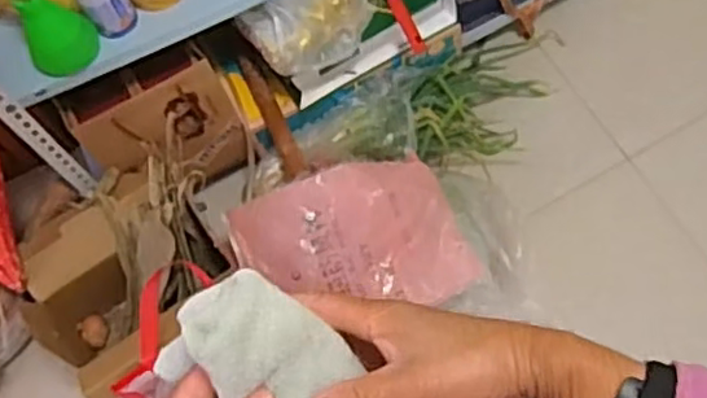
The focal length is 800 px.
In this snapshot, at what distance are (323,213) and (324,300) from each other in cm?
93.2

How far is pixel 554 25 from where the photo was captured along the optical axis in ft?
5.595

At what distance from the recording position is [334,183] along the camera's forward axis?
1.368 m

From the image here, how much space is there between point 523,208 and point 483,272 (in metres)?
0.184

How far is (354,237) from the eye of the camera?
4.431ft

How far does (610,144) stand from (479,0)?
39.0 cm

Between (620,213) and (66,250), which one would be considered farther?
(620,213)

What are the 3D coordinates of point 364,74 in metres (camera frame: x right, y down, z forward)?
(0.023, -0.229, 1.466)

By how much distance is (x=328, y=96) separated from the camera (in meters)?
1.477

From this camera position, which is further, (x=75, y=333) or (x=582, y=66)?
(x=582, y=66)

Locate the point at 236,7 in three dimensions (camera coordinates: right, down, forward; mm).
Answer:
(-182, -304, 1279)

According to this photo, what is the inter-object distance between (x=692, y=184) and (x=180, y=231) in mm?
968

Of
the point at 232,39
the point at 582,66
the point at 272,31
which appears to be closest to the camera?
the point at 272,31

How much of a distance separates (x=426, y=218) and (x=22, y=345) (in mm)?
753

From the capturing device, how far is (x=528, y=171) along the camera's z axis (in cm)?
154.9

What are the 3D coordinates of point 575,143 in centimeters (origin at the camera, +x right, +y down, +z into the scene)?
(44.8, -11.1, 156.6)

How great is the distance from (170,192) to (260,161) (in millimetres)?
257

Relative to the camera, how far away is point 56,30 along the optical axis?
1137 mm

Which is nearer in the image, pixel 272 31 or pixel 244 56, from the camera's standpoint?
pixel 272 31

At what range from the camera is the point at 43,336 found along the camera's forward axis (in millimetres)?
1287

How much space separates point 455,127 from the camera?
1480mm

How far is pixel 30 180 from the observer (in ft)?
5.310

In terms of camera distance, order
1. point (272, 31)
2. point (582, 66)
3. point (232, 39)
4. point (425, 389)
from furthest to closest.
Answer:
point (582, 66) > point (232, 39) > point (272, 31) > point (425, 389)
